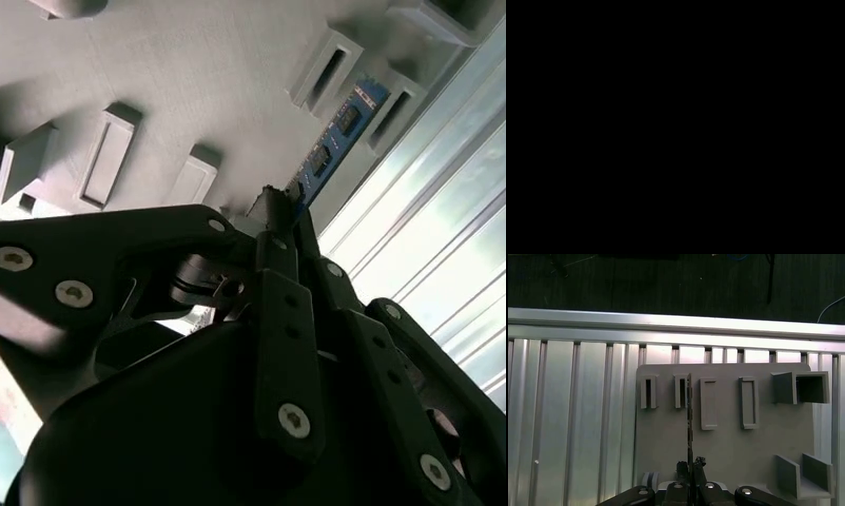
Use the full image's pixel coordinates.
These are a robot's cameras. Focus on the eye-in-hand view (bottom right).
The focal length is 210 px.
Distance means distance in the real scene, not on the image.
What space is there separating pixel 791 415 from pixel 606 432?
0.719ft

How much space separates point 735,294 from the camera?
108.5 centimetres

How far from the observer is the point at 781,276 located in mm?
1109

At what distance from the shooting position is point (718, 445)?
0.789 ft

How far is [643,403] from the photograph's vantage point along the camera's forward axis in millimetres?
216

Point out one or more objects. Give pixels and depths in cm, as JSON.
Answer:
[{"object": "grey holder block", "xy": [729, 444], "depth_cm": 24.1}]

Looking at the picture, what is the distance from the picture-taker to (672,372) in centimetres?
24.1

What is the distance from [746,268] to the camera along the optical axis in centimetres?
109.6

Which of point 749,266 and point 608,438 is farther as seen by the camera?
point 749,266

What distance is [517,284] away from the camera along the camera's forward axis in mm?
1071

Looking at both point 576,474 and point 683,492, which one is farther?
point 576,474

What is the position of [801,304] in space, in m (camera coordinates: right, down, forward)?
(0.673, -0.422, 1.104)

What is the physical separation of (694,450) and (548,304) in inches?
46.16

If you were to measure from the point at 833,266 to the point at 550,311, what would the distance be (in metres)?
1.45

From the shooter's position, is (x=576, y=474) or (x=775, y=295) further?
(x=775, y=295)

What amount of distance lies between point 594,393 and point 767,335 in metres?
0.22

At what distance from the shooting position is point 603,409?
246 millimetres

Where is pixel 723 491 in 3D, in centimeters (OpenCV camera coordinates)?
(2.4, 5.5, 10.4)
